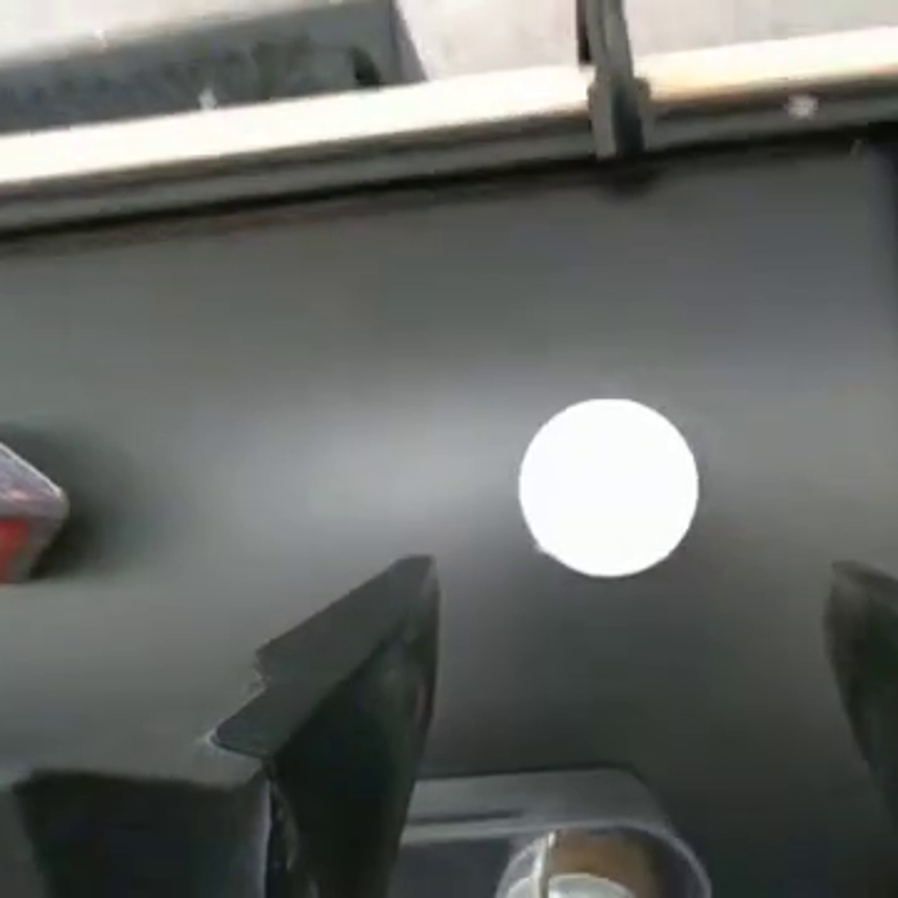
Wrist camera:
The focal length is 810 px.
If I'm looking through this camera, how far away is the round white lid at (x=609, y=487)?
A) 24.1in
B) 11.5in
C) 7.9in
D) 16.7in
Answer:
C) 7.9in
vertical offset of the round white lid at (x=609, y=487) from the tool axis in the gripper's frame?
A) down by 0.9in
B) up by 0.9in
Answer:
A) down by 0.9in
